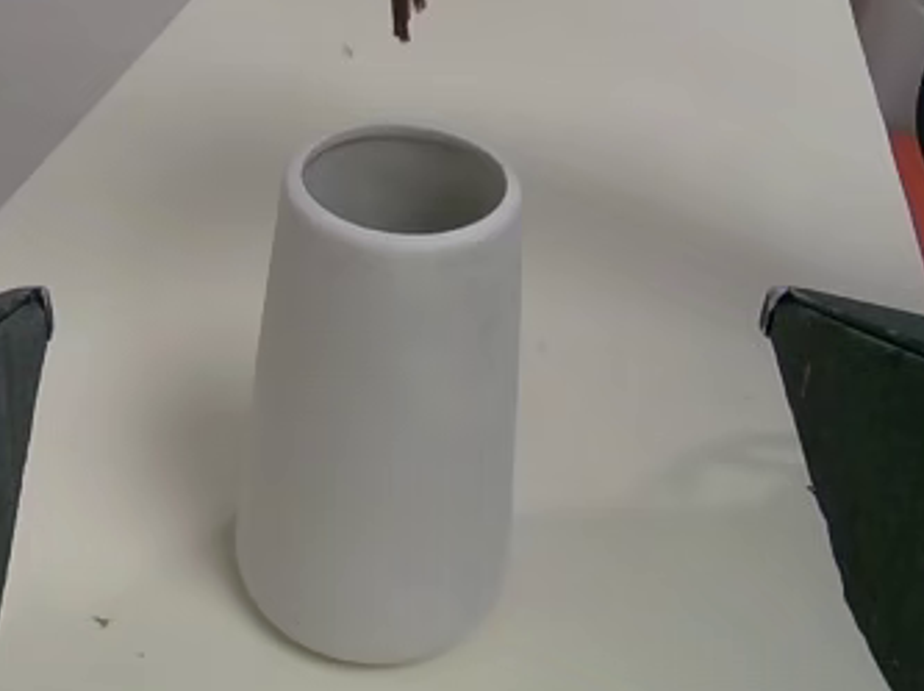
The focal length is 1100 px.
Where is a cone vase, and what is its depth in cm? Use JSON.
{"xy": [384, 392], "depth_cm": 25.2}
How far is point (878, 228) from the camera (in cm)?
47.8
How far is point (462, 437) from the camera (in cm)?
26.5
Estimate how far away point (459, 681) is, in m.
0.303
